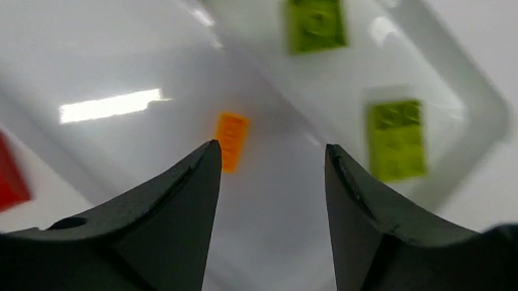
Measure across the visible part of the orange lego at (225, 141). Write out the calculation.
Actual span ~ 1.5 cm
Edge pixels: (215, 139), (242, 147)
Apparent span = sqrt((242 - 215)**2 + (147 - 139)**2) = 28 px
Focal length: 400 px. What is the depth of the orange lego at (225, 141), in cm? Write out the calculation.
Depth = focal length * actual span / apparent span = 400 * 1.5 / 28 = 21.4 cm
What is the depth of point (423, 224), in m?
0.075
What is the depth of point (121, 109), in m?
0.212
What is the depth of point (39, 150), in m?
0.203
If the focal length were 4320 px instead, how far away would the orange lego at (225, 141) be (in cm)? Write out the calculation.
Depth = focal length * actual span / apparent span = 4320 * 1.5 / 28 = 231.4 cm
